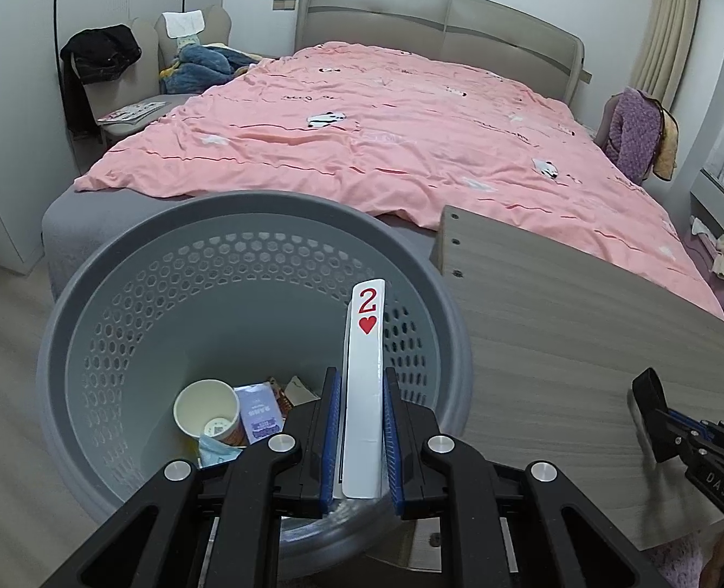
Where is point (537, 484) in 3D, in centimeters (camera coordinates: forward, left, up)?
(5.9, -4.0, -4.3)

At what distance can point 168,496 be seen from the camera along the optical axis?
0.177ft

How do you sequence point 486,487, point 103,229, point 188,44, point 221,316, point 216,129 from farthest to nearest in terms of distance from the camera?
point 188,44, point 216,129, point 103,229, point 221,316, point 486,487

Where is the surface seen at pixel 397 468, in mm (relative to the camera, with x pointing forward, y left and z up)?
(74, -9, -43)

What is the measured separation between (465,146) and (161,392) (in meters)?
0.756

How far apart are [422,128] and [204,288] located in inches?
26.38

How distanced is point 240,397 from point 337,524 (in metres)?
0.252

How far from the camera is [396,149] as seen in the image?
0.619 meters

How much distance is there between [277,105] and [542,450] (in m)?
0.935

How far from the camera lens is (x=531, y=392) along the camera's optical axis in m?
0.192

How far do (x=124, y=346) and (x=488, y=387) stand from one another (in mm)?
269

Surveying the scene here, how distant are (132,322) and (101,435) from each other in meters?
0.103

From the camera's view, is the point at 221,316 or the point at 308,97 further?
the point at 308,97

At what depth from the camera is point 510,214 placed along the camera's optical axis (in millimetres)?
529

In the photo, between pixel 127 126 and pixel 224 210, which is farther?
pixel 127 126

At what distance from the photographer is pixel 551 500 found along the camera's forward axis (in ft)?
0.174

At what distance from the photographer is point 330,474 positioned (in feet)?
0.245

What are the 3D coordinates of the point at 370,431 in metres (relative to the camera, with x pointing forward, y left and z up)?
(0.102, -0.003, -0.045)

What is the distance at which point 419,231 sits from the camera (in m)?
0.494

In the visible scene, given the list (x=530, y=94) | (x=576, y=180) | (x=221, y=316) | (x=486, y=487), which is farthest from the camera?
(x=530, y=94)

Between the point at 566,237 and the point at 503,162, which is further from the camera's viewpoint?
the point at 503,162

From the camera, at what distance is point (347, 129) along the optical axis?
68.5 cm

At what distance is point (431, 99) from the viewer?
0.952 meters
